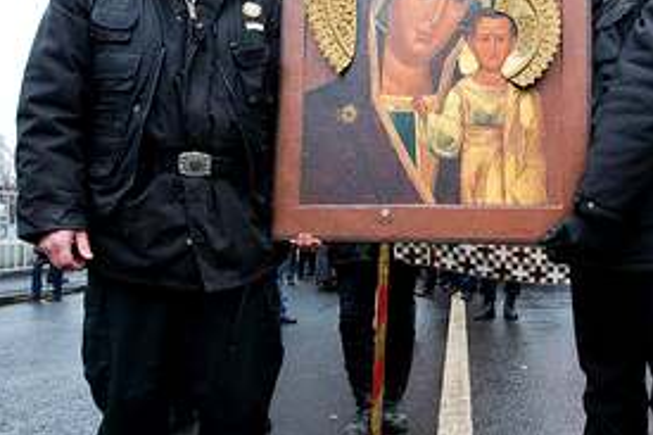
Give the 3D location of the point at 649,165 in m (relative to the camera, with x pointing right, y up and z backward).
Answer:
(0.87, 0.14, -1.94)

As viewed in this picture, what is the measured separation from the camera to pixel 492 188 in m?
2.16

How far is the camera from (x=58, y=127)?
2166 mm

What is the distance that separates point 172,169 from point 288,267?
42.0ft

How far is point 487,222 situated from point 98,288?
1181mm

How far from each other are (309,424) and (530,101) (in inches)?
102

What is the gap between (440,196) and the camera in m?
2.20

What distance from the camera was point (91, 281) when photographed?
2.34m

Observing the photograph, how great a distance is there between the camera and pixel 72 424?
14.1ft

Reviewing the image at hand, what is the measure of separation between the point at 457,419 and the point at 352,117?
8.12 ft

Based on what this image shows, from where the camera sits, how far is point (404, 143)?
7.34ft

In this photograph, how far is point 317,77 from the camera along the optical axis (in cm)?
230

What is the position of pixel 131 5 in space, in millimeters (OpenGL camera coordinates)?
(-573, 629, -2287)

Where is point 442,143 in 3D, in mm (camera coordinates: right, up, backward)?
(351, 219, -2209)

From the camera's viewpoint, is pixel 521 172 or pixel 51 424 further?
pixel 51 424

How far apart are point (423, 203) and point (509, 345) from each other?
5.06m

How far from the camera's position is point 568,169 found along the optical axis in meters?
2.08

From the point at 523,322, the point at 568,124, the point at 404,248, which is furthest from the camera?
the point at 523,322

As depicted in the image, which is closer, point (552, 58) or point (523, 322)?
point (552, 58)

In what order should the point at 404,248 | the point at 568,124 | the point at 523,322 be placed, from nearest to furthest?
the point at 568,124 < the point at 404,248 < the point at 523,322

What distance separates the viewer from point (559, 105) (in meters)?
2.13

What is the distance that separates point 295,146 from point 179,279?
522 millimetres

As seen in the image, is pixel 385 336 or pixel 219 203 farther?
pixel 385 336
